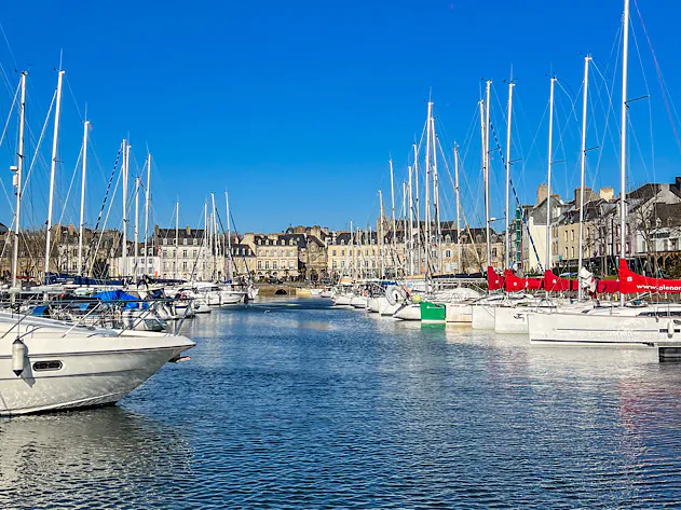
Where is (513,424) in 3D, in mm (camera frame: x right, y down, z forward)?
(4771, 4687, 26381)

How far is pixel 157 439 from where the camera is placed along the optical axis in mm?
23648

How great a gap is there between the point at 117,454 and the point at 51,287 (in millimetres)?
26597

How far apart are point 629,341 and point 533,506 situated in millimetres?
31023

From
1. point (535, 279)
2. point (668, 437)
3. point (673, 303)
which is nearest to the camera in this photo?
point (668, 437)

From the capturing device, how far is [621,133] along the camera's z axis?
157 ft

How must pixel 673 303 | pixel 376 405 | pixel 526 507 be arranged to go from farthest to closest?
pixel 673 303
pixel 376 405
pixel 526 507

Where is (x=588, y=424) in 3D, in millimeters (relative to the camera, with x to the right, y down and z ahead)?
(6876, 4698, 26510)

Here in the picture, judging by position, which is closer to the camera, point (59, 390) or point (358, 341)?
point (59, 390)

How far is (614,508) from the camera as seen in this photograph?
1782 cm

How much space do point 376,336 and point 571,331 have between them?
1644 centimetres

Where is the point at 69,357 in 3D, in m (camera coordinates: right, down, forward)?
(-7.07, 2.68, 24.54)

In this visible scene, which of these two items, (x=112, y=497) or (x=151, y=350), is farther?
(x=151, y=350)

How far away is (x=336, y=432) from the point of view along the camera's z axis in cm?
2496

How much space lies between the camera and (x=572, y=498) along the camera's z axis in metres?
18.5

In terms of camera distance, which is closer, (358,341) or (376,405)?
(376,405)

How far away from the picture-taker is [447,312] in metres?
71.2

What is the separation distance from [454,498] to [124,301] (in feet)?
47.1

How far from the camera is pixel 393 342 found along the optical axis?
56501mm

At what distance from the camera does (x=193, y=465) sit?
68.6 ft

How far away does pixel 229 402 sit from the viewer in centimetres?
3008

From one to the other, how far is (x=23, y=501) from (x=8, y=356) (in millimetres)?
7025

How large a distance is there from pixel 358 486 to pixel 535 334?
31.9 metres
